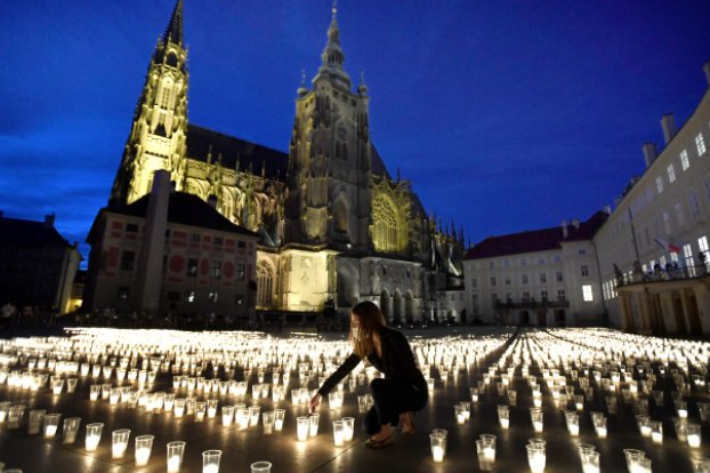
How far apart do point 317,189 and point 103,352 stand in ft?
125

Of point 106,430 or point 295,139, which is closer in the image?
point 106,430

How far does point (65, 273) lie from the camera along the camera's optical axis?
154ft

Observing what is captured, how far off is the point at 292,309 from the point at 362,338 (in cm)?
3881

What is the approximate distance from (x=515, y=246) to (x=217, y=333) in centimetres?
4560

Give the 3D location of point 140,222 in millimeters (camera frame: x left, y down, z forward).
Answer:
(16996, -1140, 29734)

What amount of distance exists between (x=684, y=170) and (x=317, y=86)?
138 feet

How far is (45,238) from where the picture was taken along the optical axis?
46.4 m

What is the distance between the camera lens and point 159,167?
133ft

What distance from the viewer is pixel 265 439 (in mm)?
3560

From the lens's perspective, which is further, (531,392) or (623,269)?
(623,269)

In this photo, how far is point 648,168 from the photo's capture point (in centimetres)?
2597

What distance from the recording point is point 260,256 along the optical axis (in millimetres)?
43719

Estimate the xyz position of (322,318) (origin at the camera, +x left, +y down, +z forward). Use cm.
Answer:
(301, 754, 3450)

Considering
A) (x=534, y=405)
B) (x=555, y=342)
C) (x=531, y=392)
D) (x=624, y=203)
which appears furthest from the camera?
(x=624, y=203)

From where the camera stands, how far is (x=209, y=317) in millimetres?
28317

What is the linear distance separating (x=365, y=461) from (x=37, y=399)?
4686 mm

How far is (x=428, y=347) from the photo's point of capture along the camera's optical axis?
13.2 metres

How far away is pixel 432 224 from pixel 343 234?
22.3 meters

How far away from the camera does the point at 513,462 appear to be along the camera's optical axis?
2995 millimetres

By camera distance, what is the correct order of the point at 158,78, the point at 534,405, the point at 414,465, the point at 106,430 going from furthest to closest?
the point at 158,78, the point at 534,405, the point at 106,430, the point at 414,465

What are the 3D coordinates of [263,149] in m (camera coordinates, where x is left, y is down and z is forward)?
(14.45, -13.74, 58.79)
